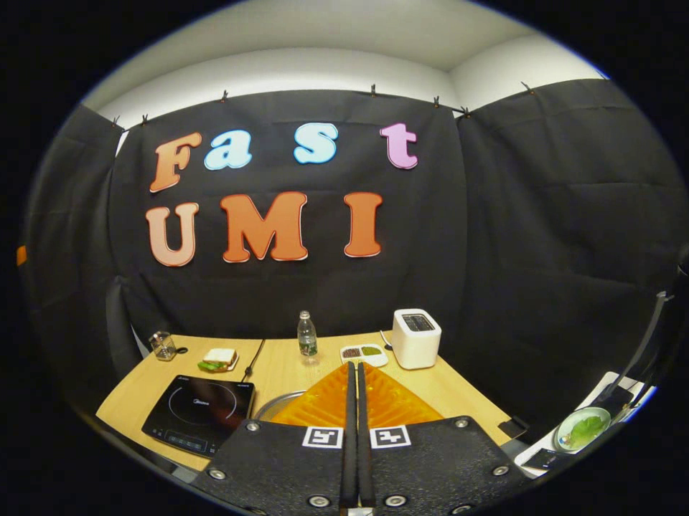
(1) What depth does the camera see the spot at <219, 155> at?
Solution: approx. 79.7 centimeters
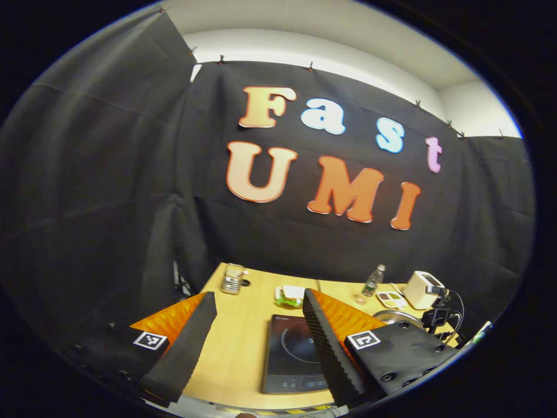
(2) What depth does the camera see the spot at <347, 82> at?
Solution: approx. 77.1 centimeters
